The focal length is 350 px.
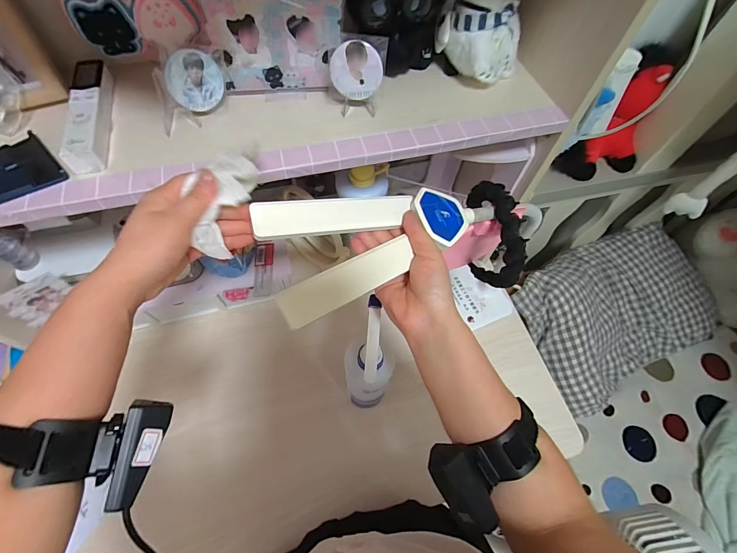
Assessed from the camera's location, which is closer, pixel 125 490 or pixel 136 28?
pixel 125 490

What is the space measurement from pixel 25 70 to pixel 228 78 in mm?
201

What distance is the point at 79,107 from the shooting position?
1.177 ft

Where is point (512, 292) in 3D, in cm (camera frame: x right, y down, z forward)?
(33.8, 3.9, 81.8)

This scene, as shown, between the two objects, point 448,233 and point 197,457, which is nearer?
point 448,233

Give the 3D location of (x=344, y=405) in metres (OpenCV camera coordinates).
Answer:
(-0.041, 0.216, 0.585)

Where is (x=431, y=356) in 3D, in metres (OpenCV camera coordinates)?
(0.055, 0.070, 0.306)

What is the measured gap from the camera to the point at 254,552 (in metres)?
0.493

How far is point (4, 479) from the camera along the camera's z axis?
0.194 meters

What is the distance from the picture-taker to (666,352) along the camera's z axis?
97.6cm

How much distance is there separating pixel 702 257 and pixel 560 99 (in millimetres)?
936

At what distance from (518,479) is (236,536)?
1.392ft

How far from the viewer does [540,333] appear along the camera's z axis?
2.728 feet

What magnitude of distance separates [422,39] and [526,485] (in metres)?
0.484

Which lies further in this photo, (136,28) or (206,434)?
(206,434)

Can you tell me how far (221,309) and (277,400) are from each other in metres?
0.199

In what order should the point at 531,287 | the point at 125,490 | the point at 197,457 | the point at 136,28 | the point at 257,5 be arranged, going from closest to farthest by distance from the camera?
the point at 125,490 → the point at 257,5 → the point at 136,28 → the point at 197,457 → the point at 531,287

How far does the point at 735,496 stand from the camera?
0.798 m

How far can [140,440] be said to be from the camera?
25.1 cm

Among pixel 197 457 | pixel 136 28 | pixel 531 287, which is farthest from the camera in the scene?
pixel 531 287

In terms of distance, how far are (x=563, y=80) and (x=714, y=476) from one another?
3.288ft

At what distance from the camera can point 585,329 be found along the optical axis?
32.61 inches

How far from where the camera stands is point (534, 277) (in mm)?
867
